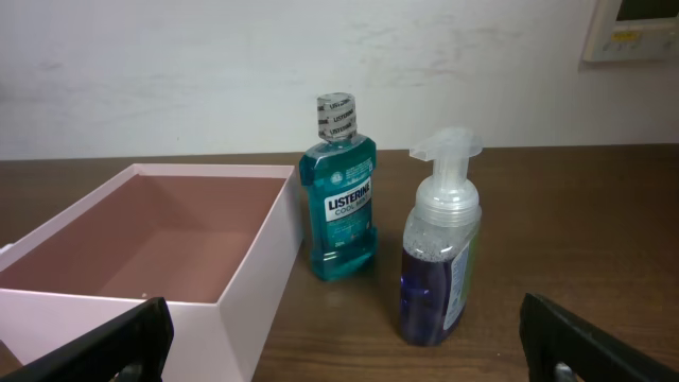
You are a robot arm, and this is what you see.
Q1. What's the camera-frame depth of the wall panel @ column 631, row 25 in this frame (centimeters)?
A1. Looks like 49.7 cm.

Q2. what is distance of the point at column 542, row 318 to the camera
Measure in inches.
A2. That's 3.3 in.

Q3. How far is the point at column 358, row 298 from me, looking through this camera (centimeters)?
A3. Estimated at 32.4 cm.

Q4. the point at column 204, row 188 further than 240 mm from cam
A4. Yes

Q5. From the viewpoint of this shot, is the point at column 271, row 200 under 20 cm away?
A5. No

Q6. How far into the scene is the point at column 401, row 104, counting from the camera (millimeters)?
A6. About 589 mm.

